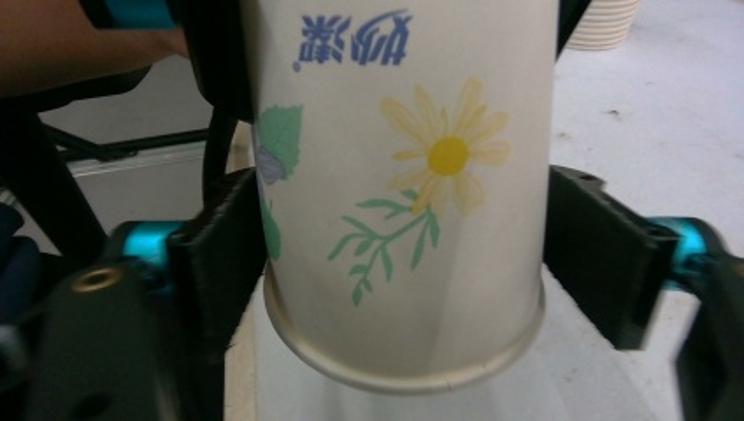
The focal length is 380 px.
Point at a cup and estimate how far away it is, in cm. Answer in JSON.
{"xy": [404, 83], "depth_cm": 6.6}
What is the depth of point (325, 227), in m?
0.077
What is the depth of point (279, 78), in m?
0.071
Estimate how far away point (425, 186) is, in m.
0.071
